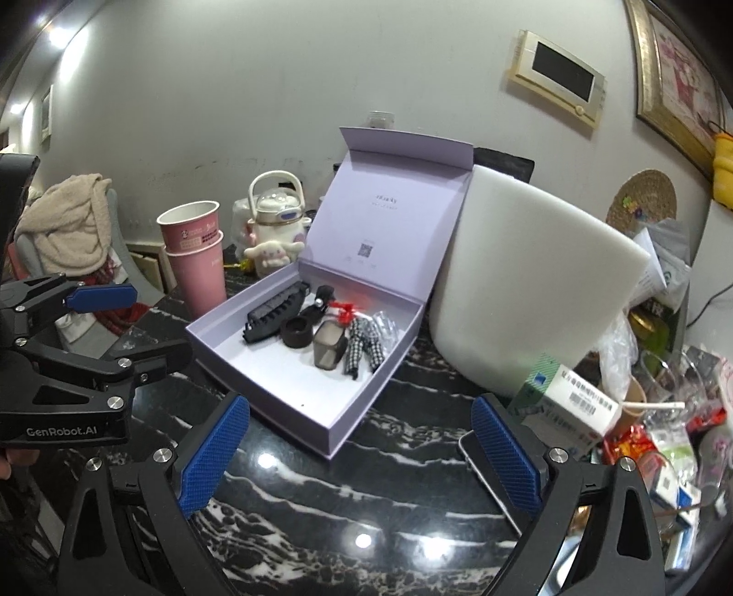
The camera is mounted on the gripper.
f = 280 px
Please estimate how far the checked bow clip at (x=363, y=345) lies from the white foam block at (x=526, y=284).
A. 100 mm
B. 211 mm
=> B
Please estimate how far the spot at pixel (x=353, y=350) lies from the spot at pixel (x=559, y=291).
A. 516 mm
B. 242 mm
=> B
Please estimate how far the spot at pixel (x=517, y=255) lies from the smoky translucent clip at (x=329, y=350).
A. 467 mm
B. 662 mm
C. 233 mm
D. 330 mm
=> C
Please estimate how far the red clip at (x=344, y=312) lies from the spot at pixel (x=467, y=311).
A. 173 mm
B. 353 mm
=> A
Please estimate how far the spot at pixel (x=314, y=202) lies from the spot at pixel (x=249, y=493).
A. 1215 mm
B. 2346 mm
C. 629 mm
=> C
Of the checked bow clip at (x=363, y=345) and the white foam block at (x=526, y=284), is the latter farther from the camera?
A. Yes
B. No
=> B
Between the spot at pixel (x=467, y=311) and the spot at pixel (x=559, y=291), which is nearer the lens?
A. the spot at pixel (x=467, y=311)
B. the spot at pixel (x=559, y=291)
=> B
Estimate how far from the lens the smoky translucent clip at (x=329, y=350) is.
A. 83 mm
B. 206 mm
C. 324 mm
D. 131 mm
=> C
